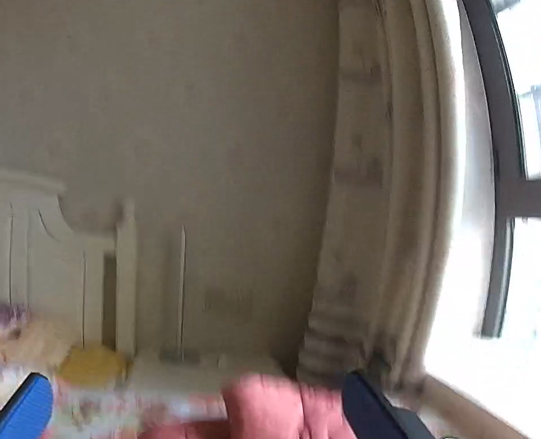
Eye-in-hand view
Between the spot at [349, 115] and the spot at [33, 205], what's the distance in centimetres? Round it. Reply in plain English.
Best guess: 121 cm.
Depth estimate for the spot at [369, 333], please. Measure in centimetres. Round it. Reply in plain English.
Looks like 90 cm.
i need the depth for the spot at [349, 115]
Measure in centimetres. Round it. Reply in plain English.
Close to 122 cm.
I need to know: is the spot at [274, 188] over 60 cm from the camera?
yes
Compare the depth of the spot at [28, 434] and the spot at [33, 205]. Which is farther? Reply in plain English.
The spot at [33, 205] sits farther back.
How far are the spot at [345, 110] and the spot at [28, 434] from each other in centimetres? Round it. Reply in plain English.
roughly 130 cm
